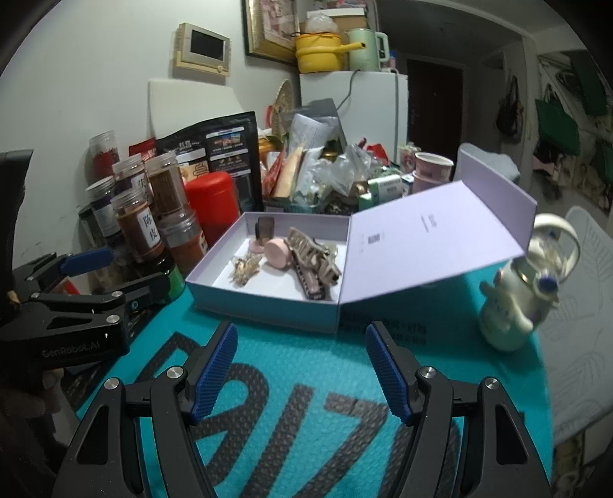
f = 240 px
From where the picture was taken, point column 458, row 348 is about 25.3 centimeters away.
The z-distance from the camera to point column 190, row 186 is 39.1 centimeters.
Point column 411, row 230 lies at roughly 29.4 centimeters from the camera.
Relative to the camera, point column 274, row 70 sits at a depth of 80.9 centimeters.
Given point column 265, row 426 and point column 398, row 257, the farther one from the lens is point column 398, row 257.
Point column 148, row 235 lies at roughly 31.4 centimeters from the camera.
